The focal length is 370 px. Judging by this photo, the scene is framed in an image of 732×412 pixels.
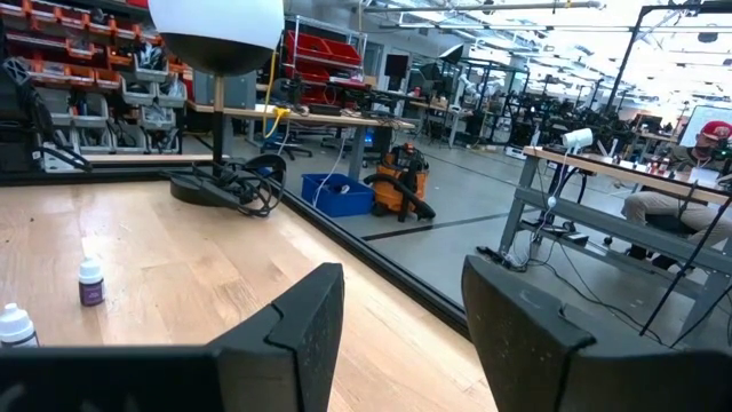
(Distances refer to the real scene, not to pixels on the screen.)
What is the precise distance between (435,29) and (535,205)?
344.4cm

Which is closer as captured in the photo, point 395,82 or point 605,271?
point 605,271

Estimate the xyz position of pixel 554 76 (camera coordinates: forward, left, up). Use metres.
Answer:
(4.682, -2.378, 1.685)

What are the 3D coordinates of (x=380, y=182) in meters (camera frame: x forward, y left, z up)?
(3.008, -0.105, 0.210)

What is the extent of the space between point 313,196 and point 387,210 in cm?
63.7

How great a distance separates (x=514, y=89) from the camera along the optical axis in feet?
15.687

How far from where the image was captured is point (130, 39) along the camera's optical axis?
1.821m

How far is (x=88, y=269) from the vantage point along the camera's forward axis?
1.090 ft

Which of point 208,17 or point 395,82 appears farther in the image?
point 395,82

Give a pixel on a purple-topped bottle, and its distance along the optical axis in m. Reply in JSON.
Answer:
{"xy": [90, 284], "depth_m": 0.330}

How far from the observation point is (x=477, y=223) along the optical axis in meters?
3.181

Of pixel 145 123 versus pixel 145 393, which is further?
pixel 145 123

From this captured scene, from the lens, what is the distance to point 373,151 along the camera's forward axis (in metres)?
3.810

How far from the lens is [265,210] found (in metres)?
0.591

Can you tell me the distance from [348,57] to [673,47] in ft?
10.864

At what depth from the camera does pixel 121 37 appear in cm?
178.3

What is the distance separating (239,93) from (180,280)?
6.499ft

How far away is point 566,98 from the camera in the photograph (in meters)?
4.411
